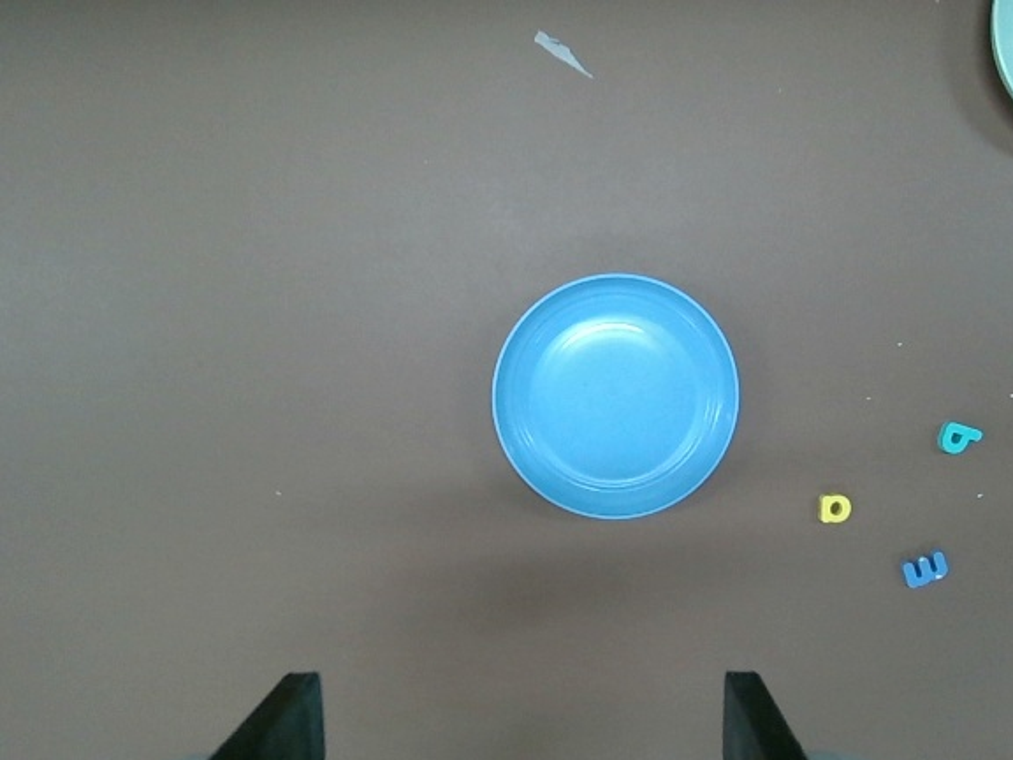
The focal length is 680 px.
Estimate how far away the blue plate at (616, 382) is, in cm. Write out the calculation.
True size ~ 19.6 cm
Edges: (493, 396), (737, 396)
Size in the image = 737 - 493 = 244 px
Depth = focal length * true size / size in the image = 680 * 19.6 / 244 = 54.6 cm
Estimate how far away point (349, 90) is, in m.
0.53
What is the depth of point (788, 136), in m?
0.54
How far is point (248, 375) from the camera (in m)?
0.57
